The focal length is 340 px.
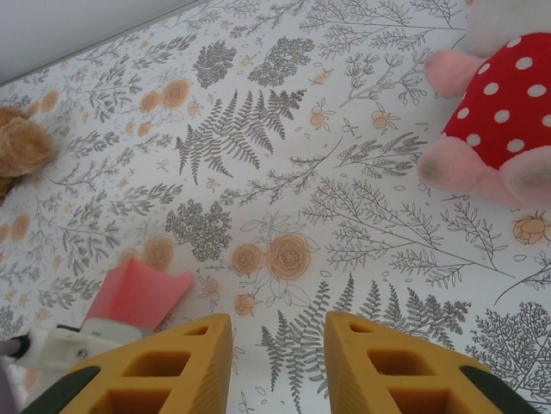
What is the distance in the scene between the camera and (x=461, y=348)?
0.222 metres

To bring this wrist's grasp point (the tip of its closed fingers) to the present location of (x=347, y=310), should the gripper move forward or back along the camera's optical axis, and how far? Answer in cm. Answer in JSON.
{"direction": "forward", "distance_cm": 16.5}

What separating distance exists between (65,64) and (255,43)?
358 mm

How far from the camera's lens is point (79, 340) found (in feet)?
0.652

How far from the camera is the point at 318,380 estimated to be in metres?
0.253

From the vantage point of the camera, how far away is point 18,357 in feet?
0.632

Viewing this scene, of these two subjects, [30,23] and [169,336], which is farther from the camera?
[30,23]

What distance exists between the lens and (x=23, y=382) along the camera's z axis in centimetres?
38.3

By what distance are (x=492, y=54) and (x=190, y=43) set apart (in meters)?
0.335

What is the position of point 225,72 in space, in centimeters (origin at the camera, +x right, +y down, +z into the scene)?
(-5.7, -15.1, 38.3)

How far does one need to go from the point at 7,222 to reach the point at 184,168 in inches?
12.53

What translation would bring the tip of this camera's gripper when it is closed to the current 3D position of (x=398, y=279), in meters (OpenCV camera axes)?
(0.089, 0.019, 0.156)

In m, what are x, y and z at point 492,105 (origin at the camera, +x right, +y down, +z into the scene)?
(0.128, -0.060, 0.200)

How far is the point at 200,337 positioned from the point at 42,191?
1.654 feet

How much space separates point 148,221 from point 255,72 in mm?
199

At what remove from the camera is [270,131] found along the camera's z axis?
0.335 m

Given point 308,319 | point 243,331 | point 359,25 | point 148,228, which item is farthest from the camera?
point 148,228

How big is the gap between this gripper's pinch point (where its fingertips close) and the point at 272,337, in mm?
198

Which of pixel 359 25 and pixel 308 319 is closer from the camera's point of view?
pixel 308 319

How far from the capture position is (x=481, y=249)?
233 mm

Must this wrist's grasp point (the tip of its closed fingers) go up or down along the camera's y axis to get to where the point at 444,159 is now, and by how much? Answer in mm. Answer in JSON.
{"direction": "up", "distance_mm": 63}

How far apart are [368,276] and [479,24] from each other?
0.666 ft

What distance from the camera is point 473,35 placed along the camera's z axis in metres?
0.252

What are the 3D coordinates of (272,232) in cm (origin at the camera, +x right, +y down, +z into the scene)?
(-0.3, 2.3, 30.3)

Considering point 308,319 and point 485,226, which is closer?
point 485,226

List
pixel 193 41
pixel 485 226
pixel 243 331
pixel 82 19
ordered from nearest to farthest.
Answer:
1. pixel 485 226
2. pixel 243 331
3. pixel 193 41
4. pixel 82 19

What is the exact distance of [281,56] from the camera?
35.6cm
